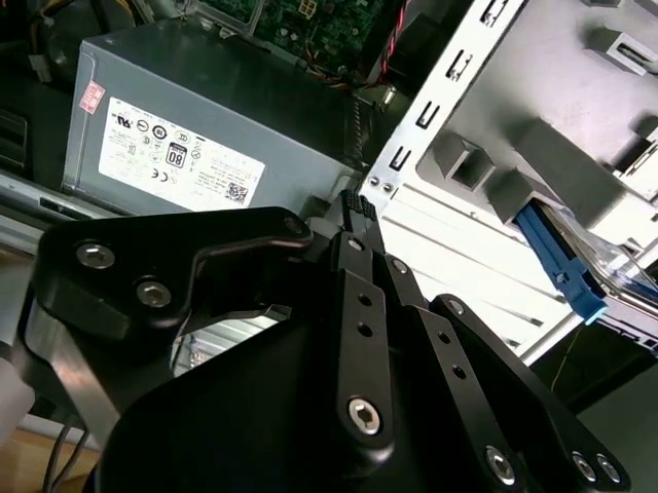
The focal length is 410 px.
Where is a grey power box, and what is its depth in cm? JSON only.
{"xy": [190, 120], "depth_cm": 19.2}
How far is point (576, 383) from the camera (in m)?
1.718
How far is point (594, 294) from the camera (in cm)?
24.4
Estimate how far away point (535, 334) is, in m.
0.479
